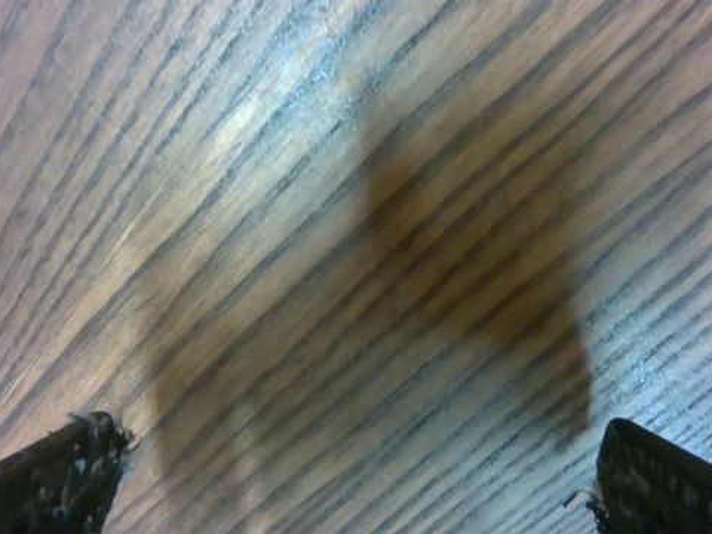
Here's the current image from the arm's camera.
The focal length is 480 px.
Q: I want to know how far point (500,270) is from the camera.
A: approx. 0.096 m
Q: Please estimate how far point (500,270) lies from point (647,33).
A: approx. 0.049 m
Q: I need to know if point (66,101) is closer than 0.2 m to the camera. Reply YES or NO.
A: YES
